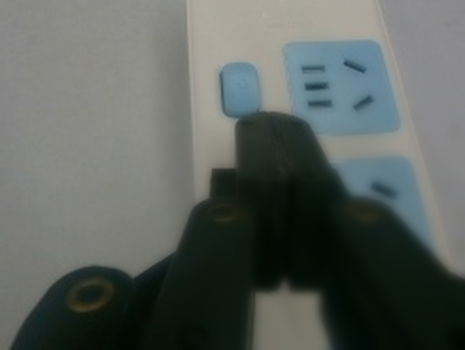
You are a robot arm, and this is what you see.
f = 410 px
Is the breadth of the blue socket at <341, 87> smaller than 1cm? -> nope
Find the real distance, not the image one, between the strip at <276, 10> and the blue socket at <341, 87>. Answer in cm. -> 3.6cm
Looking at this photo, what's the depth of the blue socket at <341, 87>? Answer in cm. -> 13.2cm
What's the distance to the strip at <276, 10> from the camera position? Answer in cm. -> 14.3cm
